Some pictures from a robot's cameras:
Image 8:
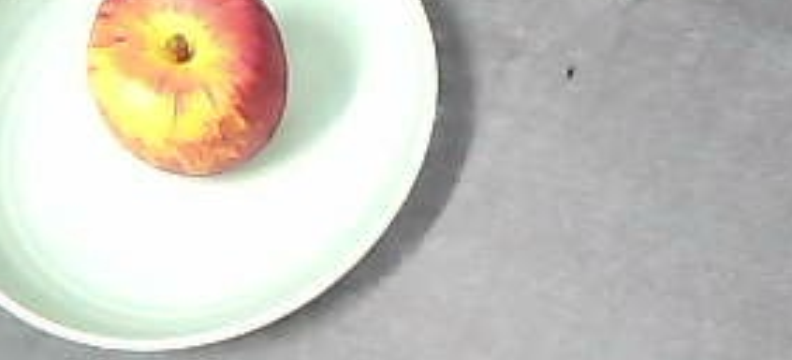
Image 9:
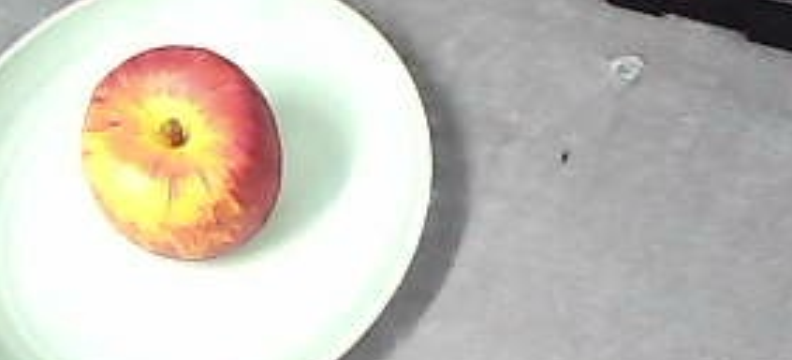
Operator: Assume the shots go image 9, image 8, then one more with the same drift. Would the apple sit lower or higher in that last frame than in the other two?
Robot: higher
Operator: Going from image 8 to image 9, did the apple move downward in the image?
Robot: yes
